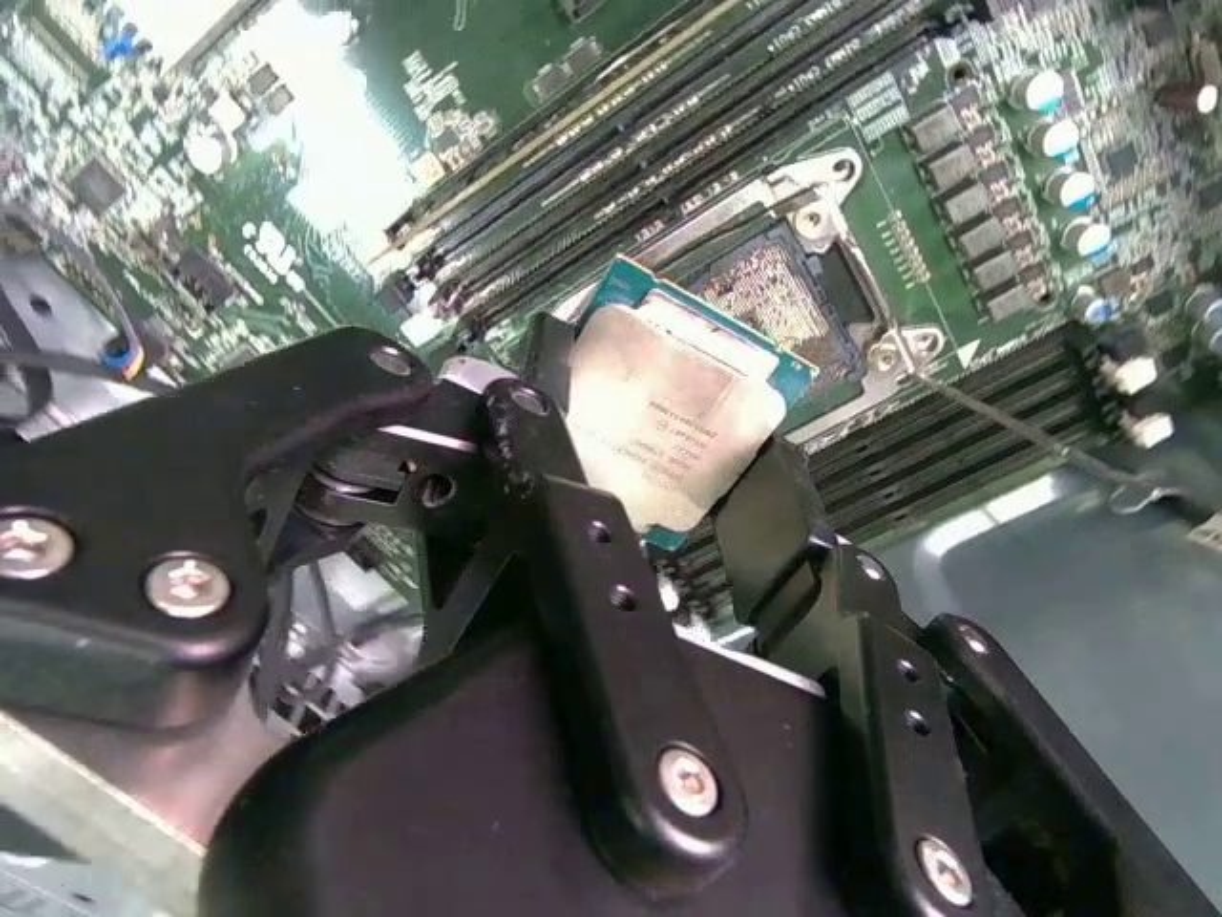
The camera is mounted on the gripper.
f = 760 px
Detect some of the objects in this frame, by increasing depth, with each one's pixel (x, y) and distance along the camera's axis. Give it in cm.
cylindrical capacitor: [1043, 90]; 17.1 cm
cylindrical capacitor: [1049, 138]; 17.7 cm
cylindrical capacitor: [1068, 188]; 18.2 cm
cylindrical capacitor: [1085, 237]; 18.9 cm
green computer motherboard: [862, 184]; 19.1 cm
cylindrical capacitor: [1089, 306]; 19.9 cm
cylindrical capacitor: [1205, 304]; 20.0 cm
black RAM slot: [928, 455]; 23.2 cm

